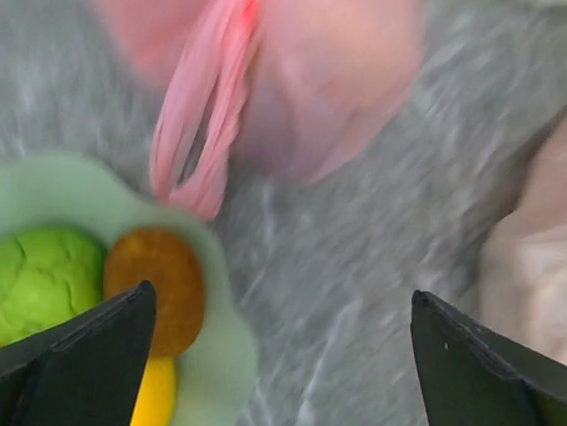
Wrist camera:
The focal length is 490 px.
Give the depth of the spot at (37,96) relative to the camera.
(A) 309 millimeters
(B) 189 millimeters
A
Looking at this photo, is the spot at (8,146) or the spot at (524,278) farther from where the picture was taken?
(A) the spot at (8,146)
(B) the spot at (524,278)
A
Pick the farther one: the spot at (36,82) or the spot at (502,212).
(A) the spot at (36,82)
(B) the spot at (502,212)
B
nearer the camera? the spot at (312,202) or the spot at (164,125)
(A) the spot at (164,125)
(B) the spot at (312,202)
A
